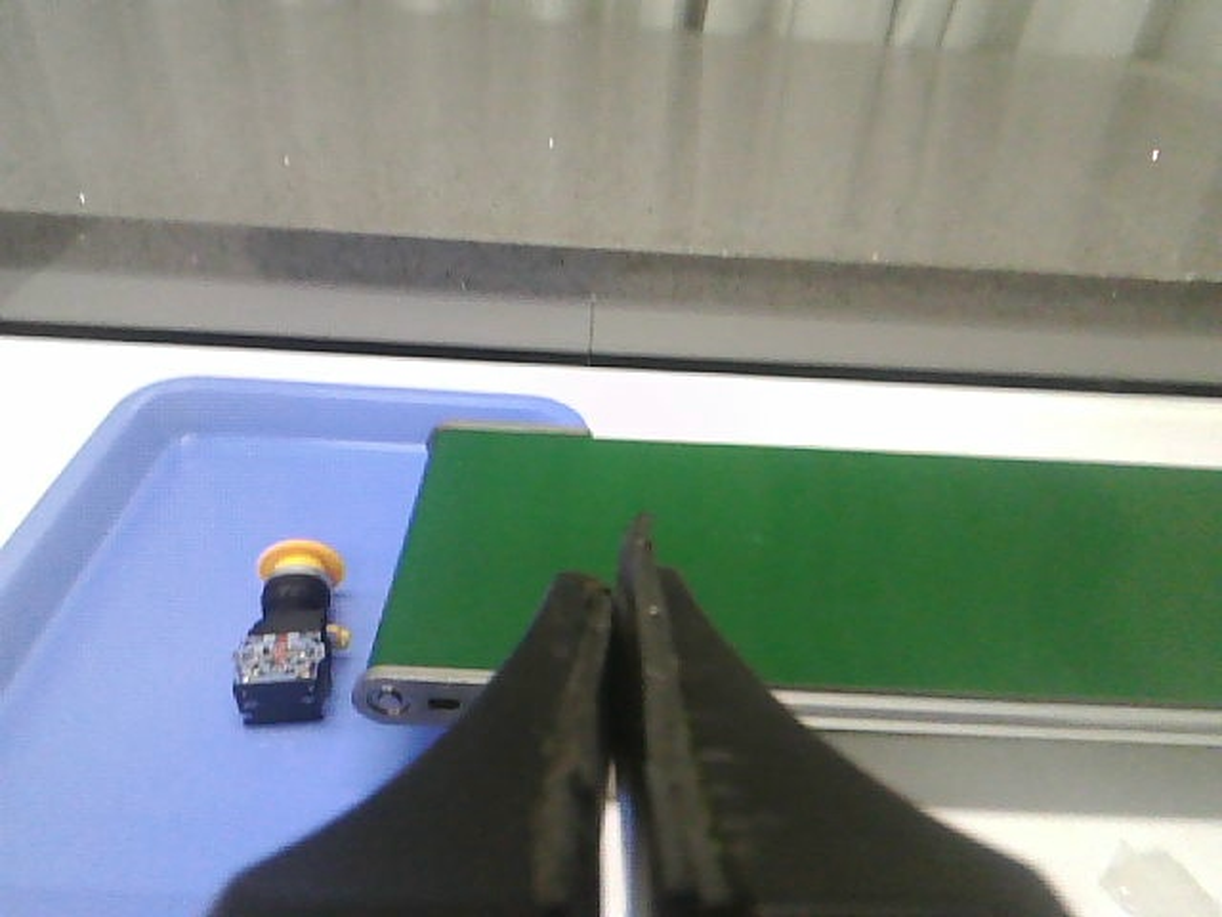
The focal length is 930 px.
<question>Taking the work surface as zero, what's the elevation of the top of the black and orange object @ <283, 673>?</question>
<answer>approx. 3.5 cm</answer>
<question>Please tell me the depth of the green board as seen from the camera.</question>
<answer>approx. 39.2 cm</answer>
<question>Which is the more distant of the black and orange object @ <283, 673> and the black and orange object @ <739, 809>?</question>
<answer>the black and orange object @ <283, 673></answer>
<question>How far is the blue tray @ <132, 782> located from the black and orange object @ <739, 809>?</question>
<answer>approx. 37.4 cm</answer>
